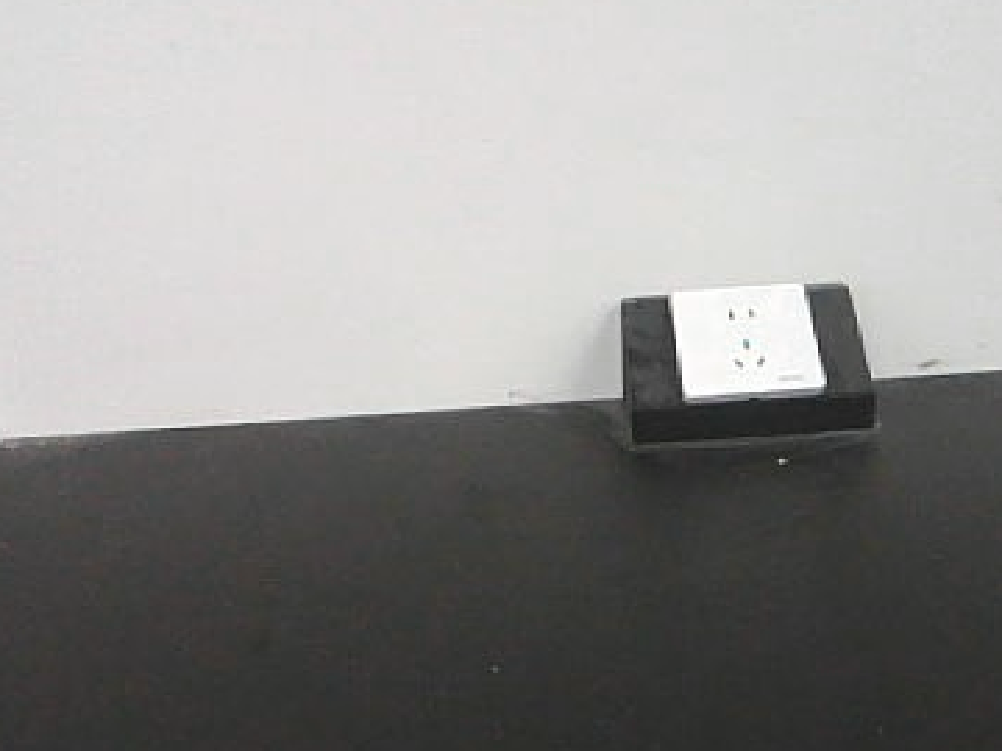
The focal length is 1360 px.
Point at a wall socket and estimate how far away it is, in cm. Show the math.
Pixel: (750, 346)
Opposite edges: (678, 347), (814, 337)
Span in pixels = sqrt((814 - 678)**2 + (347 - 337)**2) = 136 px
True span ~ 8.3 cm
Distance from the camera = focal length * true span / span in pixels = 1360 * 8.3 / 136 = 83.0 cm
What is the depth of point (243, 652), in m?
0.62
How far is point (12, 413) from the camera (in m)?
0.90
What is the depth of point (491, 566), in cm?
68.9
